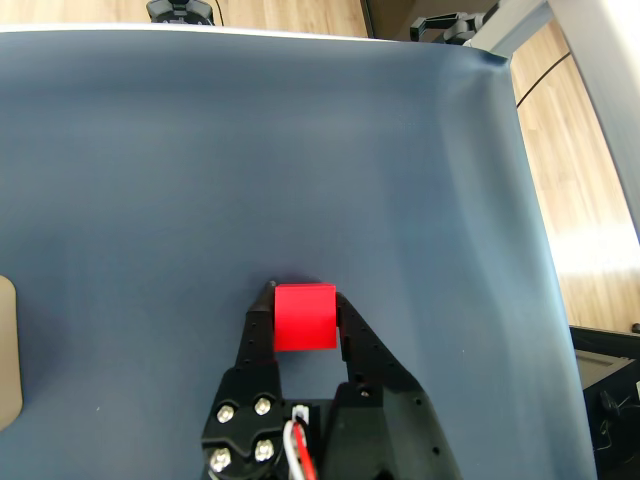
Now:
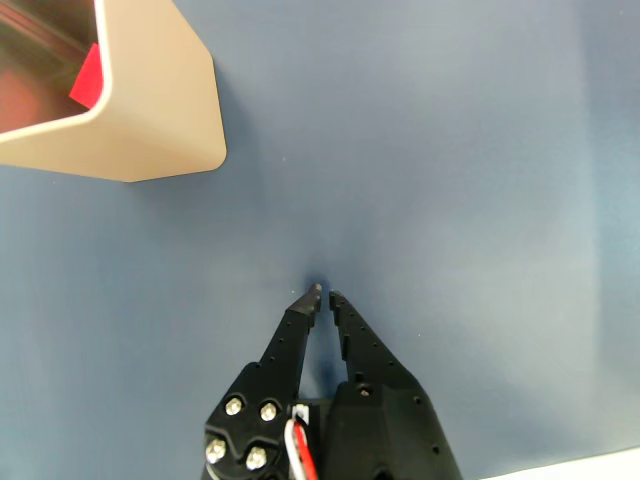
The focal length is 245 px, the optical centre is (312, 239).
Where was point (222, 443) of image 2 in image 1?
on the gripper
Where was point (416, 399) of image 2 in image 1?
on the gripper
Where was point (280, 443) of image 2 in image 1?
on the gripper
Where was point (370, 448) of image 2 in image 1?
on the gripper
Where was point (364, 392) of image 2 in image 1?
on the gripper
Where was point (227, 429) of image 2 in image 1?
on the gripper
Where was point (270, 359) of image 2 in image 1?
on the gripper
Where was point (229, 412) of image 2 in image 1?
on the gripper
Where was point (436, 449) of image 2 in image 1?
on the gripper
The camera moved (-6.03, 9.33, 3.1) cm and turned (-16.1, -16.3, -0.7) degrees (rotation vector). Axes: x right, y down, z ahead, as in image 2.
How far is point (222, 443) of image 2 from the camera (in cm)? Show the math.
Match in image 1: it moves with the camera, so can't triangulate
Depth ≈ 6.9 cm
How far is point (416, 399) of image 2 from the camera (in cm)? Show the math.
Match in image 1: it moves with the camera, so can't triangulate
Depth ≈ 7.8 cm
